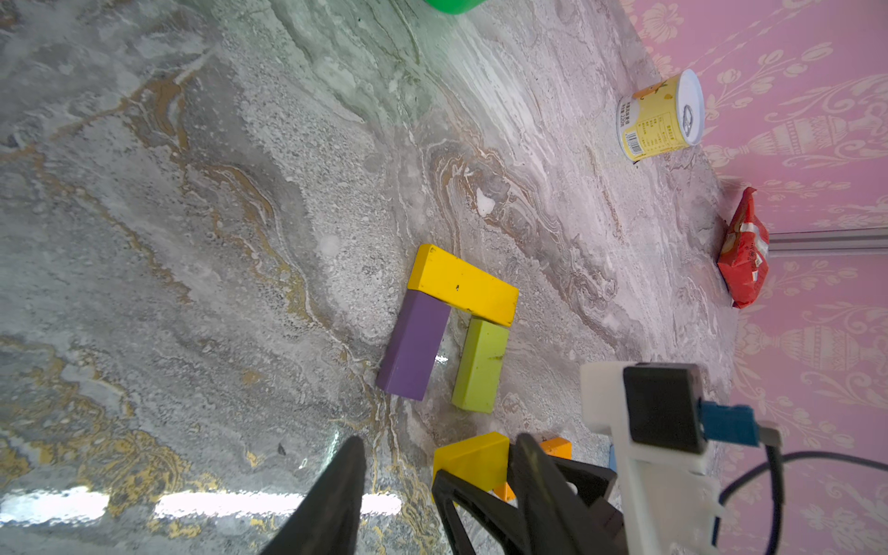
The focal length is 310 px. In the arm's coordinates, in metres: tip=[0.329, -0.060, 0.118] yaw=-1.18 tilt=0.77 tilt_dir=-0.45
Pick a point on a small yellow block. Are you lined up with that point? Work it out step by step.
Small yellow block: pixel (473, 459)
Going straight down, the gripper lands at: (334, 368)
Gap right in the image ~ 0.080 m
Gap up in the image ~ -0.062 m
Image right, in the arm's axes = (cos(yaw), sin(yaw)) = (cos(-1.18), sin(-1.18)) = (0.381, -0.925)
Image up, in the arm's axes = (-sin(yaw), cos(yaw)) = (0.925, 0.381)
Move = gap right * image right + gap up * image up = 0.080 * (0.381, -0.925) + (-0.062) * (0.925, 0.381) = (-0.027, -0.098) m
New position = tip + move = (0.329, -0.060) + (-0.027, -0.098) = (0.302, -0.158) m
Distance to move = sqrt((-0.027)**2 + (-0.098)**2) = 0.102 m
Lined up (within 0.02 m)? 0.102 >= 0.02, so no
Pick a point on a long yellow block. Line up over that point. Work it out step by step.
Long yellow block: pixel (445, 276)
Going straight down, the gripper lands at: (334, 368)
Gap right in the image ~ 0.068 m
Gap up in the image ~ 0.050 m
Image right, in the arm's axes = (cos(yaw), sin(yaw)) = (cos(-1.18), sin(-1.18)) = (0.381, -0.925)
Image up, in the arm's axes = (-sin(yaw), cos(yaw)) = (0.925, 0.381)
Move = gap right * image right + gap up * image up = 0.068 * (0.381, -0.925) + 0.050 * (0.925, 0.381) = (0.072, -0.044) m
New position = tip + move = (0.329, -0.060) + (0.072, -0.044) = (0.401, -0.104) m
Distance to move = sqrt(0.072**2 + (-0.044)**2) = 0.084 m
Lined up before moving (within 0.02 m)? 0.084 >= 0.02, so no
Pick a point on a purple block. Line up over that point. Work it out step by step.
Purple block: pixel (405, 368)
Going straight down, the gripper lands at: (334, 368)
Gap right in the image ~ 0.038 m
Gap up in the image ~ -0.003 m
Image right, in the arm's axes = (cos(yaw), sin(yaw)) = (cos(-1.18), sin(-1.18)) = (0.381, -0.925)
Image up, in the arm's axes = (-sin(yaw), cos(yaw)) = (0.925, 0.381)
Move = gap right * image right + gap up * image up = 0.038 * (0.381, -0.925) + (-0.003) * (0.925, 0.381) = (0.012, -0.036) m
New position = tip + move = (0.329, -0.060) + (0.012, -0.036) = (0.341, -0.096) m
Distance to move = sqrt(0.012**2 + (-0.036)**2) = 0.038 m
Lined up before moving (within 0.02 m)? 0.038 >= 0.02, so no
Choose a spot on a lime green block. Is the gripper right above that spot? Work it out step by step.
Lime green block: pixel (488, 336)
Going straight down, the gripper lands at: (334, 368)
Gap right in the image ~ 0.107 m
Gap up in the image ~ 0.008 m
Image right, in the arm's axes = (cos(yaw), sin(yaw)) = (cos(-1.18), sin(-1.18)) = (0.381, -0.925)
Image up, in the arm's axes = (-sin(yaw), cos(yaw)) = (0.925, 0.381)
Move = gap right * image right + gap up * image up = 0.107 * (0.381, -0.925) + 0.008 * (0.925, 0.381) = (0.048, -0.096) m
New position = tip + move = (0.329, -0.060) + (0.048, -0.096) = (0.377, -0.156) m
Distance to move = sqrt(0.048**2 + (-0.096)**2) = 0.107 m
Lined up (within 0.02 m)? 0.107 >= 0.02, so no
